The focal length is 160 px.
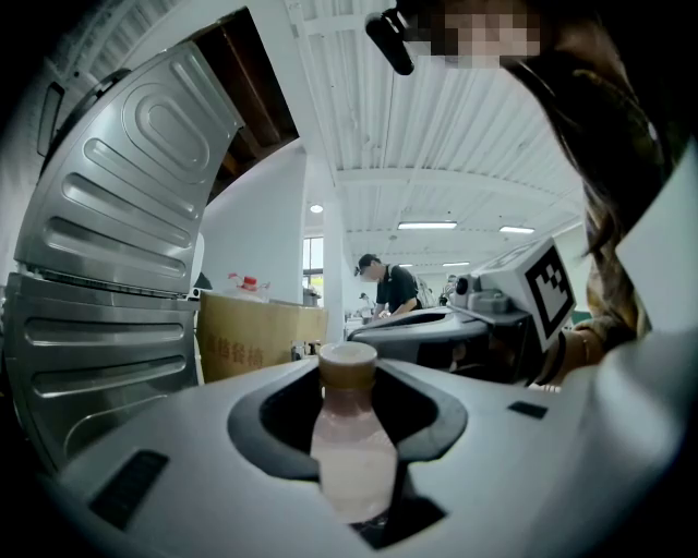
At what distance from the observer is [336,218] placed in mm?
2203

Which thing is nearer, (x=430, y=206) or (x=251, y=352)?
(x=251, y=352)

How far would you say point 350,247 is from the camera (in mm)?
4277

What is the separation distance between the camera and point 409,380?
7.3 centimetres

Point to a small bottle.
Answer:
(351, 432)

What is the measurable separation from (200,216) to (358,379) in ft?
2.089

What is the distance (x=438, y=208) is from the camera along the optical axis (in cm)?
281.9

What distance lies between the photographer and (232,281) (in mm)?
683

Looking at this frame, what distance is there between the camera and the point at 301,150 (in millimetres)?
1397

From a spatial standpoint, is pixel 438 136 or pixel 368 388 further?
pixel 438 136

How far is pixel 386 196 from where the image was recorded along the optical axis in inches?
100.05

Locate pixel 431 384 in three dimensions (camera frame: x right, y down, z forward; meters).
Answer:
(0.040, 0.050, 0.066)

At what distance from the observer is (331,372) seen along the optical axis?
0.090m

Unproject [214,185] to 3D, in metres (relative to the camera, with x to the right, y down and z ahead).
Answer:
(-1.322, -0.930, 1.222)

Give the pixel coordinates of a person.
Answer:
(388,288)

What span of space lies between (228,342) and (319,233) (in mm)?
3275

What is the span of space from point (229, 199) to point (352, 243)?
3.087 metres

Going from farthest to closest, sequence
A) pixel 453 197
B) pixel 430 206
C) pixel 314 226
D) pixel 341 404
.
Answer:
pixel 314 226 > pixel 430 206 > pixel 453 197 > pixel 341 404

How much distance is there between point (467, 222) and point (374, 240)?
2.280m
